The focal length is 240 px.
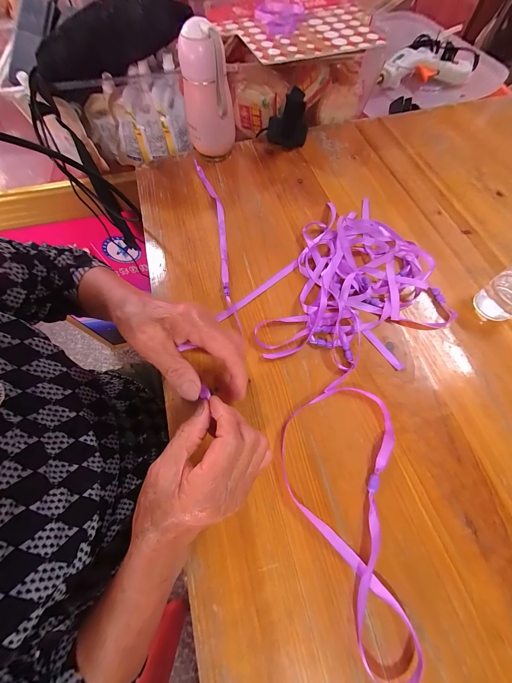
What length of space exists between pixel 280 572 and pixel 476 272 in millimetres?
431

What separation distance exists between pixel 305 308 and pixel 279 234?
0.144m

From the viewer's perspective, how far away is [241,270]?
1.134ft

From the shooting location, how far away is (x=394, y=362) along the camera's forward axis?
0.942ft

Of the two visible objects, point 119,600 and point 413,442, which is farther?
point 413,442

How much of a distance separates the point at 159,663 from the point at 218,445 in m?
0.866

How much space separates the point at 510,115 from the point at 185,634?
1.527 meters

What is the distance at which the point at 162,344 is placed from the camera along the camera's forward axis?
0.189m

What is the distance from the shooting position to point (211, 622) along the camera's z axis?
208 mm

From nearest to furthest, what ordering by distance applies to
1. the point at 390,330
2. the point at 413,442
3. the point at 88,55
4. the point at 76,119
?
the point at 413,442, the point at 390,330, the point at 88,55, the point at 76,119

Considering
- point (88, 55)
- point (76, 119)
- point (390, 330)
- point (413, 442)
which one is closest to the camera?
point (413, 442)

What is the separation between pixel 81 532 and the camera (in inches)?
8.21

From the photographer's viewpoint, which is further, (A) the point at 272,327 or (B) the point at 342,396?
(A) the point at 272,327

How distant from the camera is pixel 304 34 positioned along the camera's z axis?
414 millimetres

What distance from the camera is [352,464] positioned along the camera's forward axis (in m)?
0.247

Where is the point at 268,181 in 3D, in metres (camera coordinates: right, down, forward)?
(0.022, -0.273, 0.416)

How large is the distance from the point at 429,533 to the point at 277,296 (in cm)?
28.8

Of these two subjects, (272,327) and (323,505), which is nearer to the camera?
(323,505)

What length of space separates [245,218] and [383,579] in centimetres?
45.2

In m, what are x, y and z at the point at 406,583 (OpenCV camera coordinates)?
(0.130, 0.208, 0.210)

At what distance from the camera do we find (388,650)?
0.635 ft

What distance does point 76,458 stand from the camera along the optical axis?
0.773 feet

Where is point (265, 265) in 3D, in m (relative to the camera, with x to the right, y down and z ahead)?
(0.013, -0.108, 0.346)
